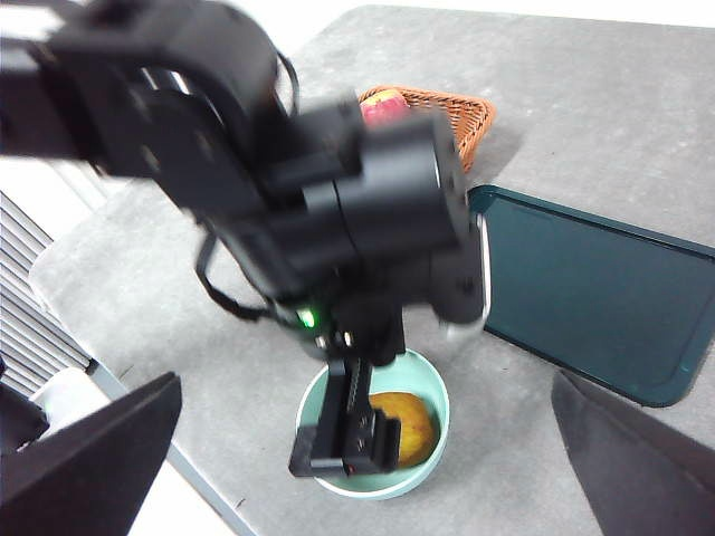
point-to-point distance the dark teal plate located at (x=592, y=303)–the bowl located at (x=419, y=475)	21.7 centimeters
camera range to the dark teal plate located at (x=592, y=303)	44.5 centimeters
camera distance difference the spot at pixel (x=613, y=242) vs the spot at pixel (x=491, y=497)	10.6 centimeters
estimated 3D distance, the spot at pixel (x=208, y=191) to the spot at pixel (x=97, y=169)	4.6 centimeters
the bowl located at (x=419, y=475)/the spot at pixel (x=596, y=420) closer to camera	the spot at pixel (x=596, y=420)
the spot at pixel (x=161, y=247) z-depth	68.3 centimeters
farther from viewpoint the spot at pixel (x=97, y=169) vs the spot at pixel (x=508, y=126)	the spot at pixel (x=508, y=126)
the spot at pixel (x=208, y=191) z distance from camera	19.0 centimeters
